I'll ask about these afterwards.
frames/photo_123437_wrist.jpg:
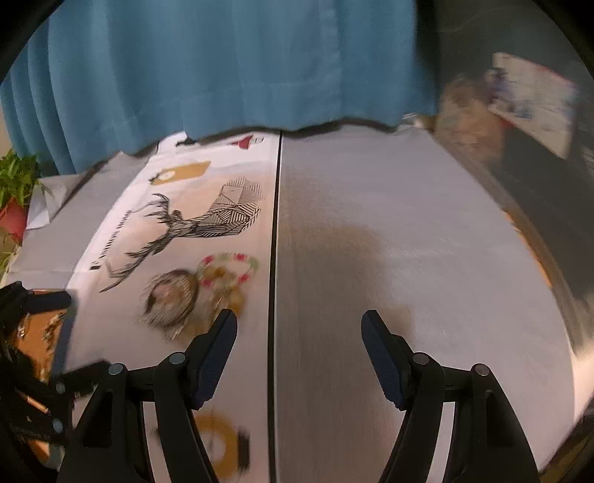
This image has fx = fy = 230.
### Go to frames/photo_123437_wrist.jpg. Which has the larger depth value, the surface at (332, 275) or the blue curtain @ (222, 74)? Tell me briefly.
The blue curtain @ (222, 74), by depth.

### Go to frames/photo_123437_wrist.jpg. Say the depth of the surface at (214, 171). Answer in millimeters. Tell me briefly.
Depth: 348 mm.

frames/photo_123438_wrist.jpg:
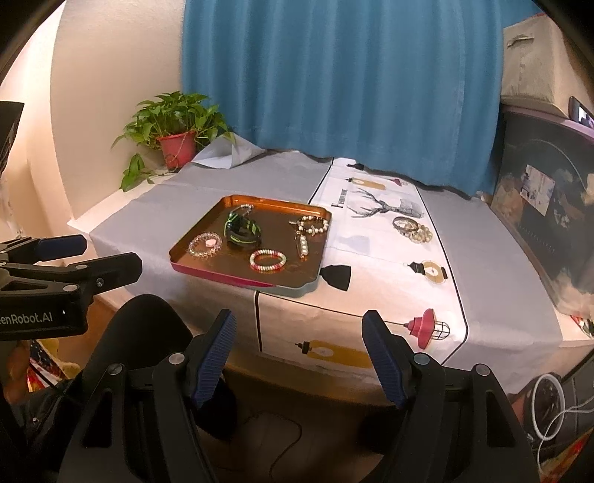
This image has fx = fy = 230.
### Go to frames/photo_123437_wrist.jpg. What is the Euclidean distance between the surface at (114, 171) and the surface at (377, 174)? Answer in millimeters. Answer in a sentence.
It comes to 622 mm.

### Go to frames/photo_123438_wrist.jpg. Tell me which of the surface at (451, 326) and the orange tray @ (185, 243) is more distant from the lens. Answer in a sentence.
The orange tray @ (185, 243) is further away.

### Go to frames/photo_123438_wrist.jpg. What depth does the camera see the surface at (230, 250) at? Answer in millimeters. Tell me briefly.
Depth: 387 mm.

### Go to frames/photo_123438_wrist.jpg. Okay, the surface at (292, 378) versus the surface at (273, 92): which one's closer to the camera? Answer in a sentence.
That's the surface at (292, 378).

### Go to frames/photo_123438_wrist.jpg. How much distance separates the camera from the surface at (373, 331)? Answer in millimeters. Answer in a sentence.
I'd estimate 97 mm.

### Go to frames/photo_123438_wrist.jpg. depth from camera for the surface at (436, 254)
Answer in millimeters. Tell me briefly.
Maybe 411 mm.

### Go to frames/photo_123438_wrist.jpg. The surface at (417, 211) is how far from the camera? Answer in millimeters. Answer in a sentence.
The surface at (417, 211) sits about 561 mm away.

